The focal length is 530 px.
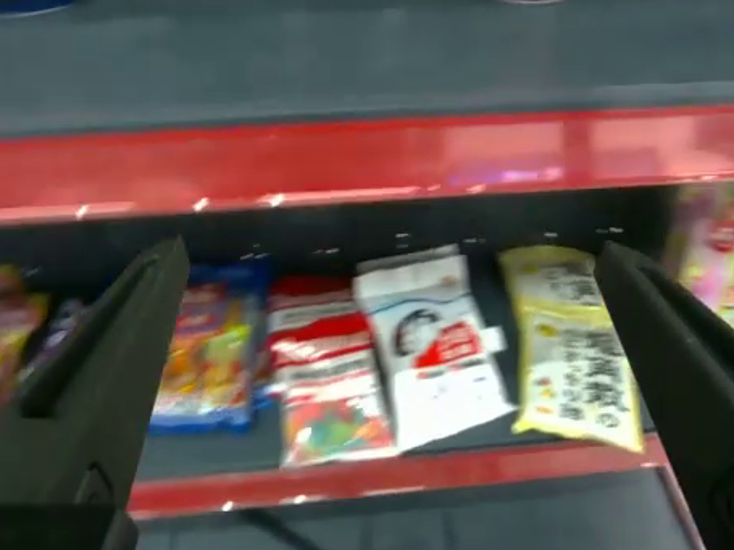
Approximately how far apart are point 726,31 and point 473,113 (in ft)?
0.613

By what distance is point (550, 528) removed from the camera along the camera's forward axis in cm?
88.6

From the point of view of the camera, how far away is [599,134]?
10.55 inches

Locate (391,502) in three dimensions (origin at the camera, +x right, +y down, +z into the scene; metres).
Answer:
(0.043, 0.393, 0.906)

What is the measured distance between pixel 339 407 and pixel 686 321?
50.1cm

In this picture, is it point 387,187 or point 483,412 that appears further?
point 483,412

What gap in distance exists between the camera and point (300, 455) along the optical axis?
55.6cm

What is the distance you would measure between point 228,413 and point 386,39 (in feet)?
1.349

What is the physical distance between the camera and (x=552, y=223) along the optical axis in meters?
0.733

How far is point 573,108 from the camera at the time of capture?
10.49 inches

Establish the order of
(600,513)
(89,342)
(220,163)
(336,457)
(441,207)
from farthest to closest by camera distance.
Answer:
1. (600,513)
2. (441,207)
3. (336,457)
4. (220,163)
5. (89,342)

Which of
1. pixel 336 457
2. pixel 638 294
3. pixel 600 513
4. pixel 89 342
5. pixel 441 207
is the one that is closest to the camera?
pixel 89 342

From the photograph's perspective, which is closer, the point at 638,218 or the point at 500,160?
the point at 500,160

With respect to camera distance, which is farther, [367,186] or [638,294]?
[367,186]

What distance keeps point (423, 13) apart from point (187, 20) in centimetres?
15.5

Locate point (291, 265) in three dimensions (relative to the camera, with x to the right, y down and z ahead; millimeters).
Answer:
(-104, -12, 734)

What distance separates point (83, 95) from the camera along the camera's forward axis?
0.272 meters

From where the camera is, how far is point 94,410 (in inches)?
3.02

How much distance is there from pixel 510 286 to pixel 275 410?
347 mm

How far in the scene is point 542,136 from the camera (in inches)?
10.48

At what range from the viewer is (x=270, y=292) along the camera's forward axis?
71.1 cm

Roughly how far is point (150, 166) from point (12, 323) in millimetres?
534

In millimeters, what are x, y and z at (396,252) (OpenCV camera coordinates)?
(42, -30, 739)
